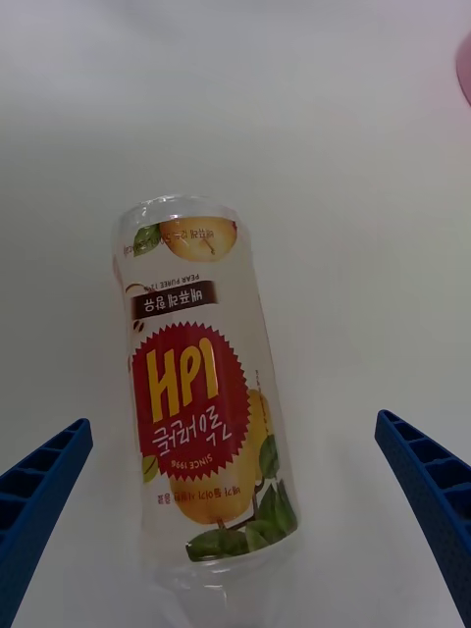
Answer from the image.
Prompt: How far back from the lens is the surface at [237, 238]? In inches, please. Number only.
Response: 6.9

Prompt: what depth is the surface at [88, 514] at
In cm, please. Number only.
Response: 18.2

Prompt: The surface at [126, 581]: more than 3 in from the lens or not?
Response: Yes

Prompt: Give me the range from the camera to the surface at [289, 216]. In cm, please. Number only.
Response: 25.5

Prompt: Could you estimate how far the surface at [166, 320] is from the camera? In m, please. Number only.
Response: 0.157

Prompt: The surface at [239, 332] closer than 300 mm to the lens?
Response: Yes

